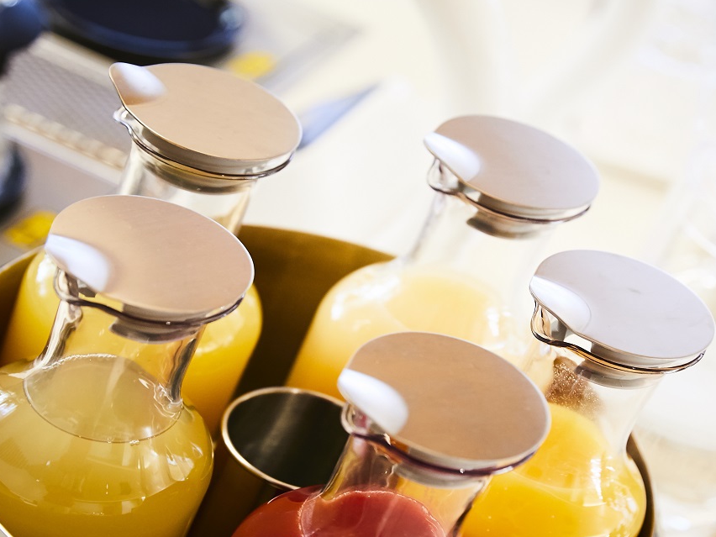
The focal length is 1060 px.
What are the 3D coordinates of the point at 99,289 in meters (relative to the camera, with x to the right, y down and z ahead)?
(-0.06, 0.00, 0.24)

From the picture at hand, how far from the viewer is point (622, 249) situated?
88 cm

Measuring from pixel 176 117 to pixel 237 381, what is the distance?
0.11 m

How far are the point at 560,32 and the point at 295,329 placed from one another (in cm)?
90

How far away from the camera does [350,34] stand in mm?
1090

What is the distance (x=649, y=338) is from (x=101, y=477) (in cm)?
15

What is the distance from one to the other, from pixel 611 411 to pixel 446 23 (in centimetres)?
26

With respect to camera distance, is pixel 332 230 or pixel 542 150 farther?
pixel 332 230

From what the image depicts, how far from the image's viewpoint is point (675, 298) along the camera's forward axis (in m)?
0.30

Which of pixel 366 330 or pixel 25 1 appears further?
pixel 25 1

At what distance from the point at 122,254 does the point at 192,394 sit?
10 centimetres

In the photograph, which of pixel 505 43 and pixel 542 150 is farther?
pixel 505 43

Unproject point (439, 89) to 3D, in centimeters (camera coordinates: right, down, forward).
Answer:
(8, -18, 105)

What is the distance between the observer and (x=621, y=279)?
30 cm

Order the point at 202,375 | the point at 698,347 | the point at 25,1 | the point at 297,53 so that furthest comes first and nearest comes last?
the point at 297,53 → the point at 25,1 → the point at 202,375 → the point at 698,347

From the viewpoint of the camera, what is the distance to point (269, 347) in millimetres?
420

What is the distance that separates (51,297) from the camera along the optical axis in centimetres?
32

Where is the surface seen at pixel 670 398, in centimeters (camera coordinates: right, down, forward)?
(19, 8, 65)

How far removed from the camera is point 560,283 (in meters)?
0.29

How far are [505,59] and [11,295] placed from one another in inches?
10.8

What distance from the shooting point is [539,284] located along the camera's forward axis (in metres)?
0.29

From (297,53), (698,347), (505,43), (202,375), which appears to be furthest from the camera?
(297,53)

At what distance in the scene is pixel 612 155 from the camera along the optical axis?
1.01 metres
